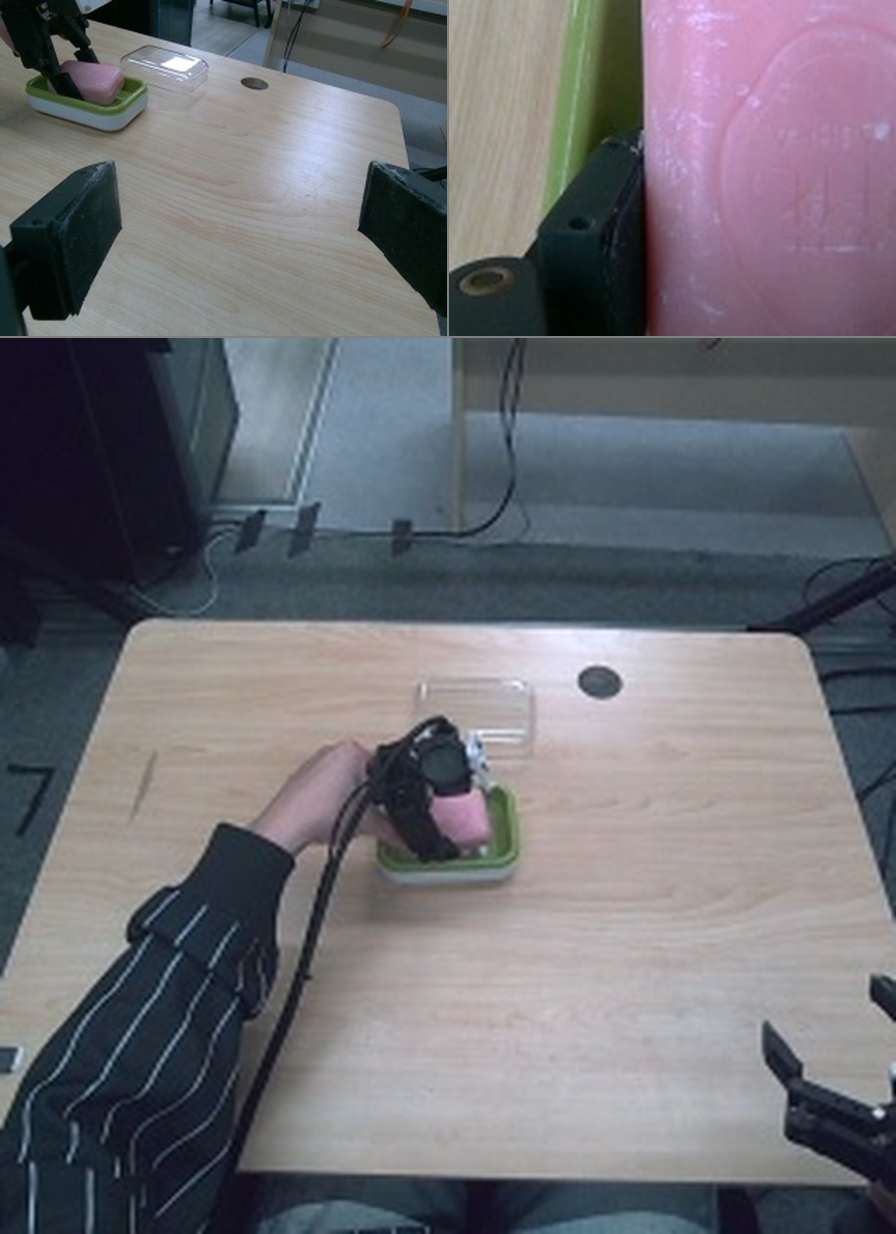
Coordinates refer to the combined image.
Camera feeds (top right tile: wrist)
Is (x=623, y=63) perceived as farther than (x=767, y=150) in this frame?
Yes

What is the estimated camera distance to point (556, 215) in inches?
2.77

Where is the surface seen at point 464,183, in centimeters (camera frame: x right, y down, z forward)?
(-4.9, 0.4, 15.1)

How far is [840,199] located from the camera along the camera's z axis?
65 mm

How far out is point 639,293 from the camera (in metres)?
0.07

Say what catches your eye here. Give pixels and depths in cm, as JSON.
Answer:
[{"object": "pink soap", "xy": [829, 179], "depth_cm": 6.5}]

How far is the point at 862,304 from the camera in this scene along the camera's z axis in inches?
2.60

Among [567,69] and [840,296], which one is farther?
[567,69]

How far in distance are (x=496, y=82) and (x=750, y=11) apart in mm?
96

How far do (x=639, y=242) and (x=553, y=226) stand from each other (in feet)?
0.04

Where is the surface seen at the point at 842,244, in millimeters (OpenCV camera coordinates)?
(19, 9, 65)

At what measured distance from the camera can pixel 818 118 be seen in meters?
0.06

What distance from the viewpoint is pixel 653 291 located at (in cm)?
7.3

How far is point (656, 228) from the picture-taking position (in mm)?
71

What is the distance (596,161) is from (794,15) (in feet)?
0.12

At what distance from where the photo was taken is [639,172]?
0.260 ft
